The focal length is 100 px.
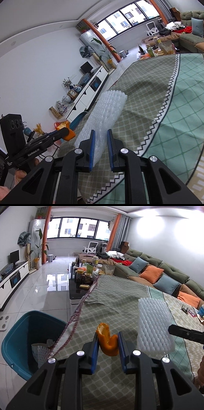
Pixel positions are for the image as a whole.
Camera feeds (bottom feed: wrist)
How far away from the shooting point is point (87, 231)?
3449 mm

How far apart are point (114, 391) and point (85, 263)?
1754mm

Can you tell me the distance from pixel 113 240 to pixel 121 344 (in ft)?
12.464

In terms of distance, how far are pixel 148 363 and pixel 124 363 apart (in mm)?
20

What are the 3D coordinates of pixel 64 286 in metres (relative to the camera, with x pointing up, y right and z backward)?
(0.413, -0.715, -1.703)

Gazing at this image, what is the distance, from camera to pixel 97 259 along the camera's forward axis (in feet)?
5.432

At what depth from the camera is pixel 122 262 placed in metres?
2.319

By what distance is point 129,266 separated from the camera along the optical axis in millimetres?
2141

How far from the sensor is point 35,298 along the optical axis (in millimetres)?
1293

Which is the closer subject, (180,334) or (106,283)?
(180,334)

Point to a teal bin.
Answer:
(20, 329)

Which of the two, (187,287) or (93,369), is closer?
(93,369)

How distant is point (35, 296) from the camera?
52.87 inches

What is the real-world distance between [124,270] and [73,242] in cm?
323.2

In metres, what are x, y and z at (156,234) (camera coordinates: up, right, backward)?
(2.019, 1.404, -1.733)

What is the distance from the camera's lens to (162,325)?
15.2 cm

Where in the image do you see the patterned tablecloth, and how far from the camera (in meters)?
(113, 303), 0.257 meters

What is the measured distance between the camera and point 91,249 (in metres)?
3.358

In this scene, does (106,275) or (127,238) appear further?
(127,238)
